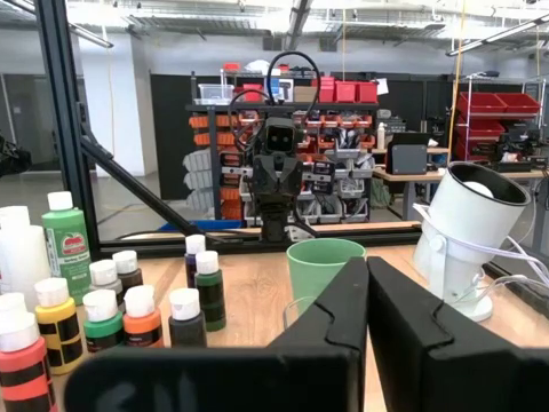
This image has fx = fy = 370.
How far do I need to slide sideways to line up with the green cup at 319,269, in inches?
left 0.8in

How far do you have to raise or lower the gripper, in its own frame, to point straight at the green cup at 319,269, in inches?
down 5.1in

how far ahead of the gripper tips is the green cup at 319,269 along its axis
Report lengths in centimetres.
22.3cm

